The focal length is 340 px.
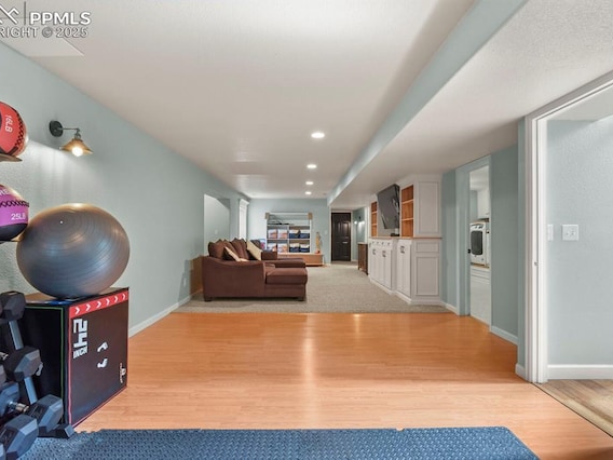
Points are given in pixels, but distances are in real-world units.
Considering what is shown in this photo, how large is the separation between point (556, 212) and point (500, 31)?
164cm

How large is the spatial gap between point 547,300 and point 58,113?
4.01 m

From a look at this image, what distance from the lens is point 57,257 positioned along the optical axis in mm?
1876

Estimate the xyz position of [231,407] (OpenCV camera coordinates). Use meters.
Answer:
(-0.49, 1.15, 2.18)

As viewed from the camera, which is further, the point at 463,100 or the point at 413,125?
the point at 413,125

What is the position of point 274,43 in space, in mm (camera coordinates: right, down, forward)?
(-198, -1146, 2063)

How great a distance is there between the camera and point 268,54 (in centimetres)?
218

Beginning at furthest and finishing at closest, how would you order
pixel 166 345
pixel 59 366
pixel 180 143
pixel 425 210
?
1. pixel 425 210
2. pixel 180 143
3. pixel 166 345
4. pixel 59 366

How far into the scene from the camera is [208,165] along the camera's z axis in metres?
5.75

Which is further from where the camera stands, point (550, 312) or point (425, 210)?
point (425, 210)

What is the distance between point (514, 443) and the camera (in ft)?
6.02

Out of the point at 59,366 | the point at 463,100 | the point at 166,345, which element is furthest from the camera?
the point at 166,345

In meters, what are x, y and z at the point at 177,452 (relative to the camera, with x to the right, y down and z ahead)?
(-0.66, 1.14, 1.71)

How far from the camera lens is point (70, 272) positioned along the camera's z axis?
1912 millimetres

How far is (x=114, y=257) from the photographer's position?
6.87 ft

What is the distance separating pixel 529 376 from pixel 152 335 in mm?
3544

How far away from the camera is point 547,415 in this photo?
2.13m

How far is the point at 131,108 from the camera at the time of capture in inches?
123

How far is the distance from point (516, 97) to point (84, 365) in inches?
129

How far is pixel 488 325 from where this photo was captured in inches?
163

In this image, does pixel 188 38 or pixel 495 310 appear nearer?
pixel 188 38

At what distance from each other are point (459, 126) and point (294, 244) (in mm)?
9105

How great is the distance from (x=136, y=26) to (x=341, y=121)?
2.08m
